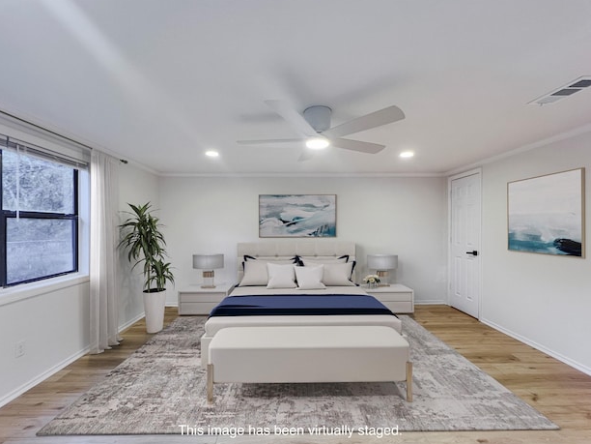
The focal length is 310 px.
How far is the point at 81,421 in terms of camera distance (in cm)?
215

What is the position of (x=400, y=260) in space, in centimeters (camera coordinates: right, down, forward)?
(186, 69, 548)

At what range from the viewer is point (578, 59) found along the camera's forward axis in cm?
179

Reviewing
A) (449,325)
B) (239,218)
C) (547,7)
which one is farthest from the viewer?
(239,218)

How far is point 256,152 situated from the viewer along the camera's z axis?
3.91 metres

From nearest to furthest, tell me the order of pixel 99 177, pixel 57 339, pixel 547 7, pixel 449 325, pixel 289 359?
pixel 547 7
pixel 289 359
pixel 57 339
pixel 99 177
pixel 449 325

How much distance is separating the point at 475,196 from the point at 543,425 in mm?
3294

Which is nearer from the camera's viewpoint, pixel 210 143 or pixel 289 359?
pixel 289 359

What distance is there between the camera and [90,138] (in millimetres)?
3272

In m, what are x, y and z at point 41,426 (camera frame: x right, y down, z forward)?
(-1.81, 1.45, 2.12)

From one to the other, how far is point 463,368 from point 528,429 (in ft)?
2.95

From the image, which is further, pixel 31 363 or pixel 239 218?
pixel 239 218

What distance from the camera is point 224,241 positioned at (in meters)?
5.38

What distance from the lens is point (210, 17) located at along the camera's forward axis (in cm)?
141

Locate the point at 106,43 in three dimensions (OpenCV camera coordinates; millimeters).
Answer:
(-983, -928, 1580)

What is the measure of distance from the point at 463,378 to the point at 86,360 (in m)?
3.77

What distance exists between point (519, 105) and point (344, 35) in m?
1.78

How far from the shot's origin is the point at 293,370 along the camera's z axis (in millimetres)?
2385

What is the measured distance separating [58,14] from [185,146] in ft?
7.48

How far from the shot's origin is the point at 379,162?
15.1 feet

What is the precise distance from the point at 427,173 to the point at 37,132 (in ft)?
17.7

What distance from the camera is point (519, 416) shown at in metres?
2.28

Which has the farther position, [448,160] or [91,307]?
[448,160]
